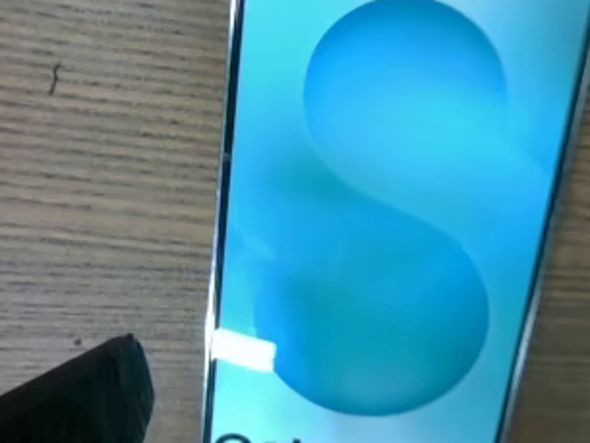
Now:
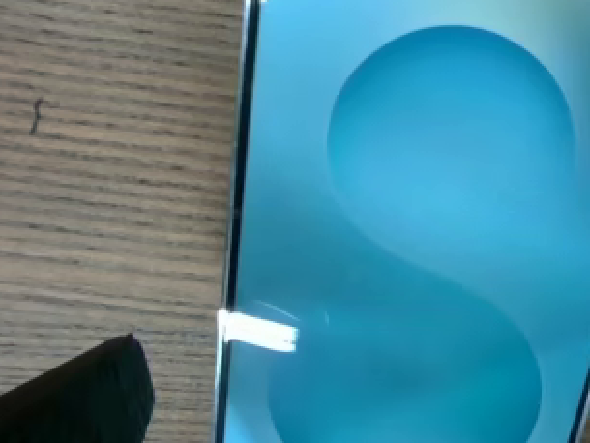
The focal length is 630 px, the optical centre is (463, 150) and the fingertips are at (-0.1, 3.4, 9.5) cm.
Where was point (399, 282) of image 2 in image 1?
[366, 218]
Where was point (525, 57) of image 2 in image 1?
[466, 22]
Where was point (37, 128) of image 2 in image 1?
[55, 89]
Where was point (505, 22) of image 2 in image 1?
out of view
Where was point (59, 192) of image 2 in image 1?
[72, 145]
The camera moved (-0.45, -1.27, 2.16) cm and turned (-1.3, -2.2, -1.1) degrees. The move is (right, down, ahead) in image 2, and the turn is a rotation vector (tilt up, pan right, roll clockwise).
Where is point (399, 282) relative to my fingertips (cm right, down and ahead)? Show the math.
In image 1: (366, 218)
Lens distortion: small
Without the rotation = (366, 218) rotated by (1.3, 2.2, 1.1) degrees = (390, 202)
Disparity in y = 202 - 282 = -80 px
Pixels from centre = 202 - 150 = 52 px
Depth = (focal length * move down - pixels from centre * move ahead) / disparity = (630 * (-1.27) - 52 * 2.16) / (-80) = (-800.1 - 112.32) / (-80) = -912.42 / (-80) = 11.4 cm
Right of the camera = (x - centre x) * depth / focal length = (399 - 463) * 11.4 / 630 = -1.2 cm
Down from the camera = (y - centre y) * depth / focal length = (282 - 150) * 11.4 / 630 = 2.4 cm
Offset = (right, down, depth) - fingertips = (-1.2, 2.4, 11.4) - (-0.1, 3.4, 9.5) = (-1.1, -1.0, 1.9) cm
Is that point where the fingertips would close? no
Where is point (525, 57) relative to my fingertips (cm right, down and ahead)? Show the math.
In image 1: (466, 22)
Lens distortion: small
Without the rotation = (466, 22) rotated by (1.3, 2.2, 1.1) degrees = (493, 7)
Disparity in y = 7 - 57 = -50 px
Pixels from centre = 7 - 150 = -143 px
Depth = (focal length * move down - pixels from centre * move ahead) / disparity = (630 * (-1.27) - (-143) * 2.16) / (-50) = (-800.1 - (-308.88)) / (-50) = -491.22 / (-50) = 9.8 cm
Right of the camera = (x - centre x) * depth / focal length = (525 - 463) * 9.8 / 630 = 1.0 cm
Down from the camera = (y - centre y) * depth / focal length = (57 - 150) * 9.8 / 630 = -1.4 cm
Offset = (right, down, depth) - fingertips = (1.0, -1.4, 9.8) - (-0.1, 3.4, 9.5) = (1.1, -4.8, 0.3) cm
Is that point where the fingertips would close? no
